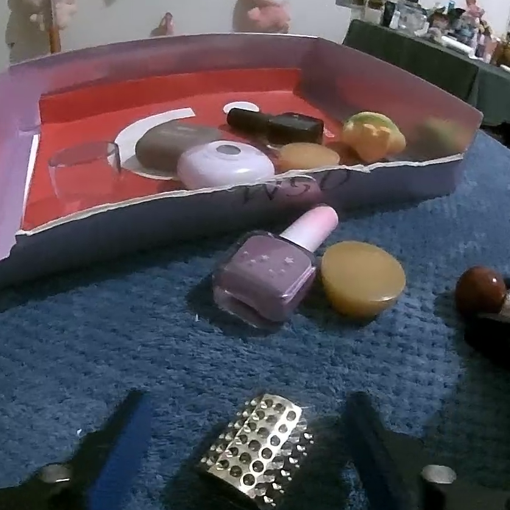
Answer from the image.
The red-floored box near (36, 184) and the purple nail polish bottle near (270, 272) are 17.6 centimetres apart.
Measured across, the purple nail polish bottle near (270, 272) comes to 3.4 centimetres.
The metal grater near (260, 448) appears at a camera distance of 9.9 centimetres.
In the depth comparison of the red-floored box near (36, 184) and the purple nail polish bottle near (270, 272), the closer one is the purple nail polish bottle.
